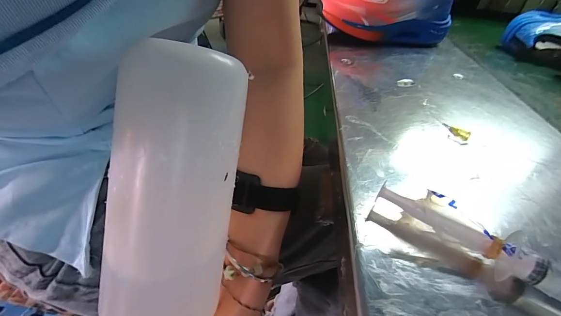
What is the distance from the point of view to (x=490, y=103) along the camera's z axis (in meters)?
0.332

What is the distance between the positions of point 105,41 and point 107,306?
0.185 metres

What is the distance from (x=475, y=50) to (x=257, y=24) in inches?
22.44

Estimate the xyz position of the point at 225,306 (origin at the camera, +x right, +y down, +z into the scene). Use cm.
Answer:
(-4.7, 12.7, 24.8)

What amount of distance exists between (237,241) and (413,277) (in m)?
0.151

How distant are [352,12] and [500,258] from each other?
398 millimetres

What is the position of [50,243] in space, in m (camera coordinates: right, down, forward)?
(-0.200, 0.074, 0.253)

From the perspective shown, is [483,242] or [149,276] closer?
[483,242]

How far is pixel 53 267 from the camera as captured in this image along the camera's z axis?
0.263m

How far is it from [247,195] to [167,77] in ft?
0.385

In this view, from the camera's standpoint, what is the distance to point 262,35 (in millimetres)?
237

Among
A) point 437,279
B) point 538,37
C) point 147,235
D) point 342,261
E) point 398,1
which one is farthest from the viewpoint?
point 538,37

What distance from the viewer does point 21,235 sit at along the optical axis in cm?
24.7

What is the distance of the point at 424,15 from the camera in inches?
17.96

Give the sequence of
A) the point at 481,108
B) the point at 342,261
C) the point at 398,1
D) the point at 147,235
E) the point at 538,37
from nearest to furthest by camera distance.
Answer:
the point at 342,261 < the point at 147,235 < the point at 481,108 < the point at 398,1 < the point at 538,37

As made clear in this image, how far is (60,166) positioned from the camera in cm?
25.9

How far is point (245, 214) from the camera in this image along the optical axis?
0.260 meters

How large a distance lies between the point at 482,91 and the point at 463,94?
0.105 ft

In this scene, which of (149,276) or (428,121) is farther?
(428,121)

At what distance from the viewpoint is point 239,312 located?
0.245m

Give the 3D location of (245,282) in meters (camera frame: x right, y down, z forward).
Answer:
(-0.030, 0.106, 0.248)

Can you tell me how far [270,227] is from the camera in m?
0.256

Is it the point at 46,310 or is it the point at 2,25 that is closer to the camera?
the point at 2,25
